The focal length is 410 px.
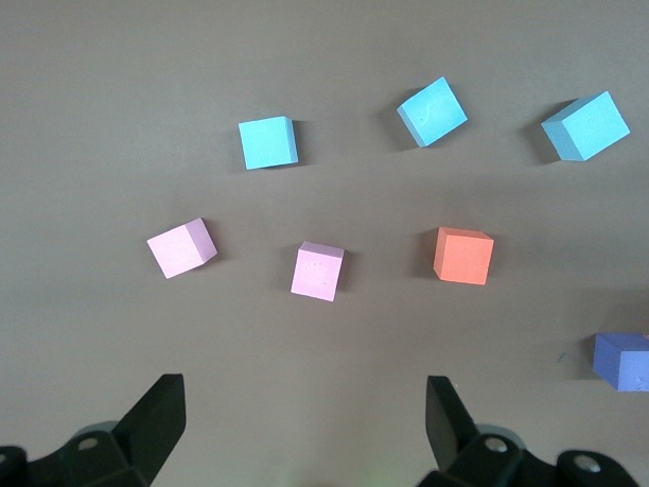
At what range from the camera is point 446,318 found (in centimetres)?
61.8

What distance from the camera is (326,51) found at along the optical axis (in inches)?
21.71

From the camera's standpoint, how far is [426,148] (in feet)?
1.862

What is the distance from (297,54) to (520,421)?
64.8 cm

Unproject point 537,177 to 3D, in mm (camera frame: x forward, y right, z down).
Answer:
(563, 295, -91)

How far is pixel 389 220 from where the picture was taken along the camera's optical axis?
0.593 meters

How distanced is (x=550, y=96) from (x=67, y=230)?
0.729 metres

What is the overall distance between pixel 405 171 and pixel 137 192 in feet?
1.300

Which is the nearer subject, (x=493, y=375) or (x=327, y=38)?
(x=327, y=38)

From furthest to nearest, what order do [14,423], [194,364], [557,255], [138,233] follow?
1. [14,423]
2. [194,364]
3. [138,233]
4. [557,255]

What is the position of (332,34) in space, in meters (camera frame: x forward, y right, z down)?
(0.546, 0.011, -0.279)

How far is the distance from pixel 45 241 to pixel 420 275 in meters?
0.583

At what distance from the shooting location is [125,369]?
68.3 cm

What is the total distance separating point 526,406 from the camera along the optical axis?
2.092 feet

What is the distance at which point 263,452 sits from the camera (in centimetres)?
69.6

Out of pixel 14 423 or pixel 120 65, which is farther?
pixel 14 423

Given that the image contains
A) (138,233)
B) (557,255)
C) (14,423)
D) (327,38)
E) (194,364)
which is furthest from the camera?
(14,423)

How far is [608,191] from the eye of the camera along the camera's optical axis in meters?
0.560

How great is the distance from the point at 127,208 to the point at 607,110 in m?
0.657

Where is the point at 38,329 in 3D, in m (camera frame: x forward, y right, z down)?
(0.680, -0.472, 0.142)

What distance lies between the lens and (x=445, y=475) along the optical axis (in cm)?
8.6

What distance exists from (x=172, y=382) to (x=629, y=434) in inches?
30.16
